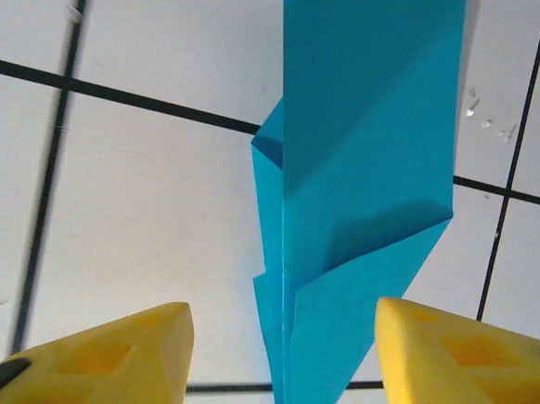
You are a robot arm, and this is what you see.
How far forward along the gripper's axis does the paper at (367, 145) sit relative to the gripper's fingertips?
Approx. 6.3 centimetres

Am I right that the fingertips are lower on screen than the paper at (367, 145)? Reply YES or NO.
YES

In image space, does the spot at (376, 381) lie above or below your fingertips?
Below

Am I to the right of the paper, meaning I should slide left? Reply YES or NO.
NO

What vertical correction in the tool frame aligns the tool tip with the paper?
2.4 centimetres up

